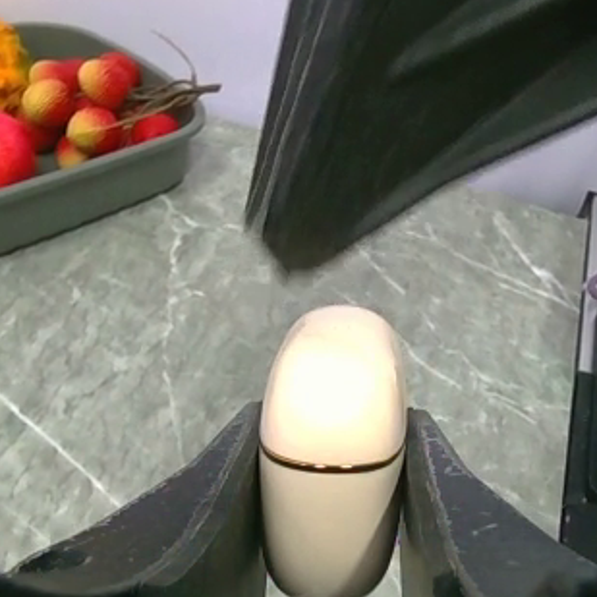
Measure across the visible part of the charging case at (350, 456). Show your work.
Actual span ~ 2.1 cm
Edge pixels: (259, 456), (404, 456)
Span in pixels = 404 - 259 = 145 px
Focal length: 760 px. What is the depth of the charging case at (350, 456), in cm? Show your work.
Distance from the camera = focal length * actual span / span in pixels = 760 * 2.1 / 145 = 11.0 cm
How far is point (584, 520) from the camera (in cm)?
45.0
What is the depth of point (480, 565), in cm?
7.7
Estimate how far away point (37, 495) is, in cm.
40.8
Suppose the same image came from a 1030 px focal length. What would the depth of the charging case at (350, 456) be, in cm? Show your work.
Distance from the camera = focal length * actual span / span in pixels = 1030 * 2.1 / 145 = 14.9 cm
